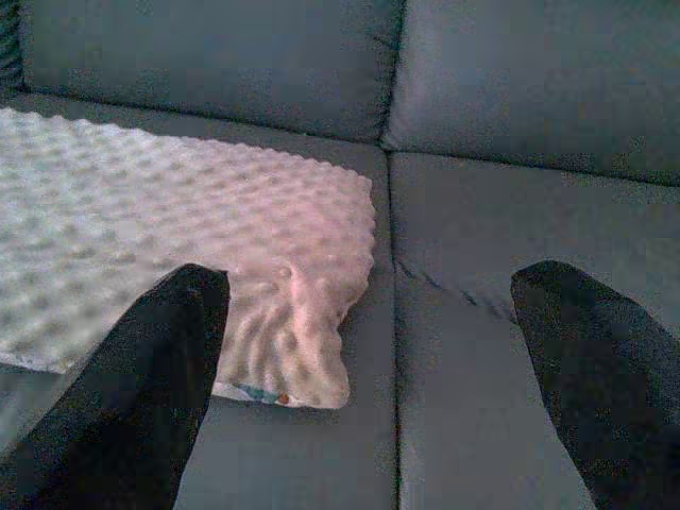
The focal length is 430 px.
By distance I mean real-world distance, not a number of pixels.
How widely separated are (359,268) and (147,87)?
1.431ft

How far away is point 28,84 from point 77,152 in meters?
0.342

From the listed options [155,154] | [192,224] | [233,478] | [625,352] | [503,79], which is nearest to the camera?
[625,352]

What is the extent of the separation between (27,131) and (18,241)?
15.8 cm

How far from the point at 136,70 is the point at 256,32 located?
16.5 cm

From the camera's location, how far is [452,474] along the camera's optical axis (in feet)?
0.830

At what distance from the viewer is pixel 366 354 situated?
1.001 feet

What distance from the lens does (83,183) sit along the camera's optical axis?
313mm

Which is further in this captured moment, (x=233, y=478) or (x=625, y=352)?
(x=233, y=478)

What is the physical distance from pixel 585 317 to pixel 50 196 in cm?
33.6

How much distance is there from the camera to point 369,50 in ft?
1.833

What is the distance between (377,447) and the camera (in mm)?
255

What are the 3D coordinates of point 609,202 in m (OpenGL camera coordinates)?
(0.330, 0.058, -0.519)

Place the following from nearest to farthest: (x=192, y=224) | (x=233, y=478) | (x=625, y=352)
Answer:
1. (x=625, y=352)
2. (x=233, y=478)
3. (x=192, y=224)

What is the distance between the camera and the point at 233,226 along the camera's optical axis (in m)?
0.293

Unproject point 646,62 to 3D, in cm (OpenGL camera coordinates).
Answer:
(38.9, 23.9, -53.8)

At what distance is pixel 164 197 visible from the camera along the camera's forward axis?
31.1cm

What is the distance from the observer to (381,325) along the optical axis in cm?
32.9

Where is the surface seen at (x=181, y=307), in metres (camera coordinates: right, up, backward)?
(-0.028, -0.010, -0.074)

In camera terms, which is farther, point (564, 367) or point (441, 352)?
point (441, 352)

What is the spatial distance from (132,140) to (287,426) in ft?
0.901

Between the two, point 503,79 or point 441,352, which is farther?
point 503,79

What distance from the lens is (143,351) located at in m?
0.063
